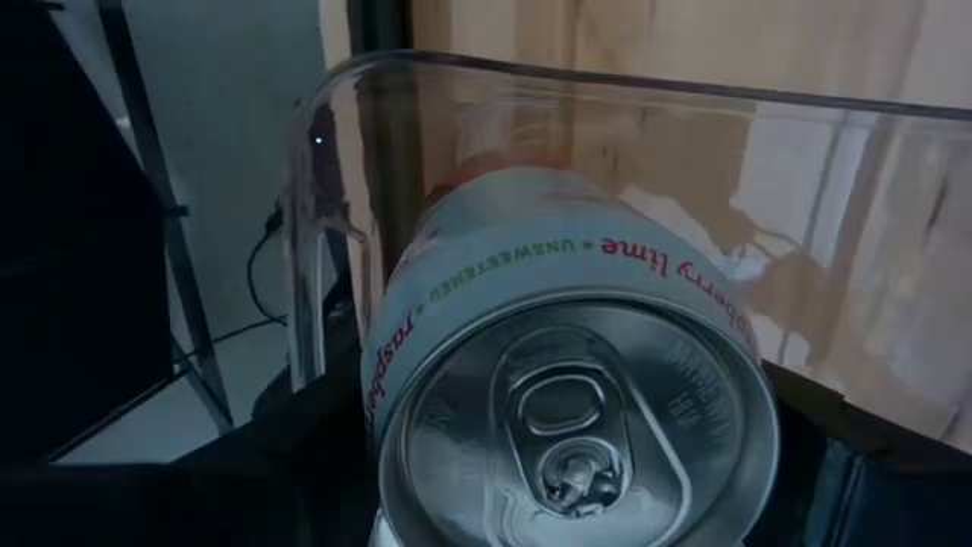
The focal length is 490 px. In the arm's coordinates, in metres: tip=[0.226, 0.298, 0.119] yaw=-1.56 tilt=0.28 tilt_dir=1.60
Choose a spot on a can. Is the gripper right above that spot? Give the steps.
Can: at (571, 412)
Where the gripper would land: (534, 364)
Error right in the image ≈ 0.011 m
Error up in the image ≈ 0.011 m, ignoring height (the point only appears below the landing spot because of the viewpoint)
Image right, in the arm's axes = (cos(yaw), sin(yaw)) = (cos(-1.56), sin(-1.56)) = (0.011, -1.000)
Image up, in the arm's axes = (-sin(yaw), cos(yaw)) = (1.000, 0.011)
Move = error right × image right + error up × image up = 0.011 × (0.011, -1.000) + 0.011 × (1.000, 0.011) = (0.011, -0.011) m
New position = tip + move = (0.226, 0.298) + (0.011, -0.011) = (0.237, 0.287) m
Length of the move = √(0.011² + (-0.011)²) = 0.016 m
Lined up (within 0.02 m)? 0.016 < 0.02, so yes
